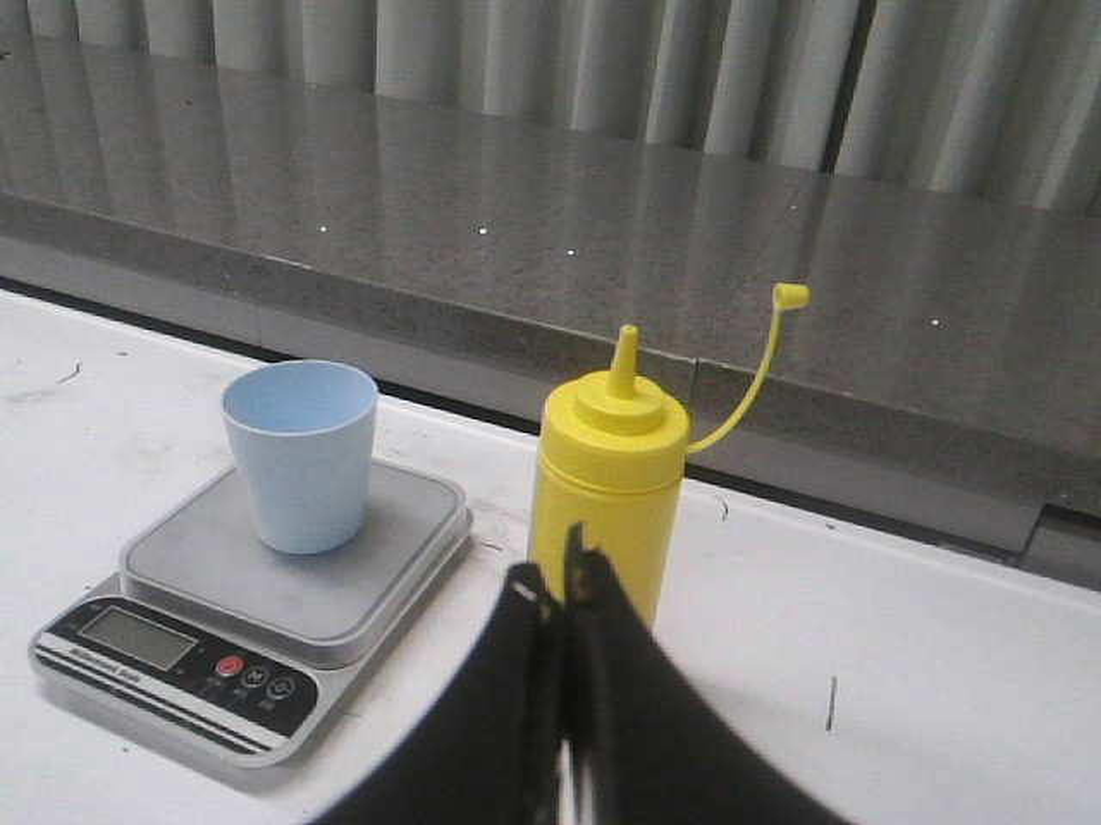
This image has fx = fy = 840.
Suppose the cup and the tall yellow plastic squeeze bottle at (613, 439) switched positions. On which side of the tall yellow plastic squeeze bottle at (613, 439) would the cup then be, right or left?
right
Bucketing x into two bins where bin 0 is the right half, which does the cup fall in, column 1 or column 0?
column 1
